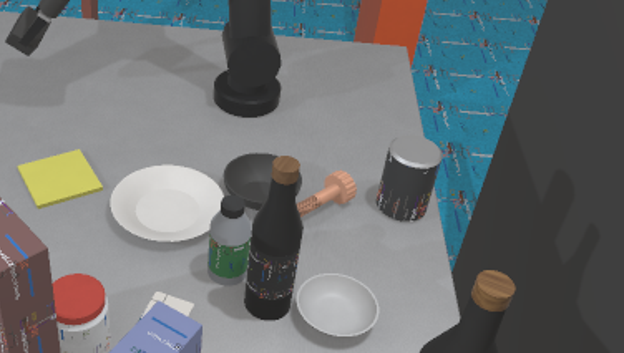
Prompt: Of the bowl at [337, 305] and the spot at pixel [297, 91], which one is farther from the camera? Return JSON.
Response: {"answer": "spot at pixel [297, 91]"}

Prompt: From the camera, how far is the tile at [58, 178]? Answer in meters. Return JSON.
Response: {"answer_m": 1.111}

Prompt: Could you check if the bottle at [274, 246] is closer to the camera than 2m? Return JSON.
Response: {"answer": true}

